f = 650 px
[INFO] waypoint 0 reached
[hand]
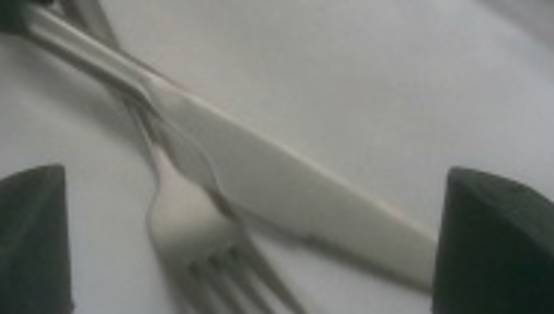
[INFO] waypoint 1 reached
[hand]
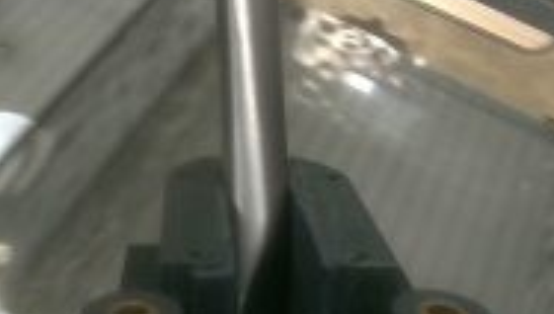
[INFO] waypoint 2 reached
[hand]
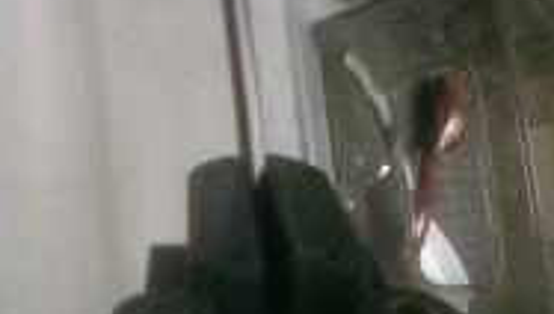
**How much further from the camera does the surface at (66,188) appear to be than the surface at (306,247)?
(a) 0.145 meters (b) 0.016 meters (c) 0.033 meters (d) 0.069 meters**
(d) 0.069 meters

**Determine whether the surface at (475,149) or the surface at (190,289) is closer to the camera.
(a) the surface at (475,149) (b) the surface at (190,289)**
(b) the surface at (190,289)

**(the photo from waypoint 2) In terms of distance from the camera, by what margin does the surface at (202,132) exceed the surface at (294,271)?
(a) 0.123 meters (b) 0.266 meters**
(a) 0.123 meters

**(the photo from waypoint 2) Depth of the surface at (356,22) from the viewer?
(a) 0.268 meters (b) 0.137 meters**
(a) 0.268 meters

